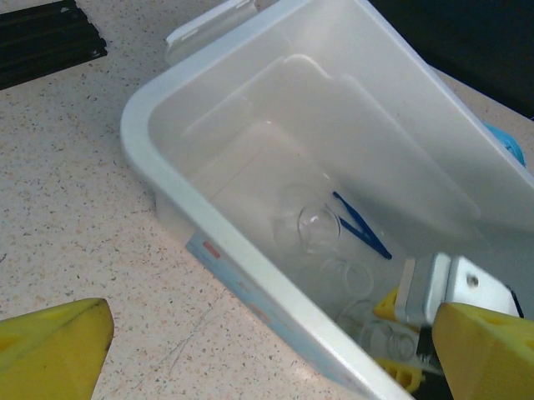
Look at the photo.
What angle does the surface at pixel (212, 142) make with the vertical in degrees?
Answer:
5
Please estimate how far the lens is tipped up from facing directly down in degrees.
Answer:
28
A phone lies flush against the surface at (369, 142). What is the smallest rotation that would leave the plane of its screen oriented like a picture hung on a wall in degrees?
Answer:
3
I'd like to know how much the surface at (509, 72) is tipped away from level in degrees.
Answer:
88
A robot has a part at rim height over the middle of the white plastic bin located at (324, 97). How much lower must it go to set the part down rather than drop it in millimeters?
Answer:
168
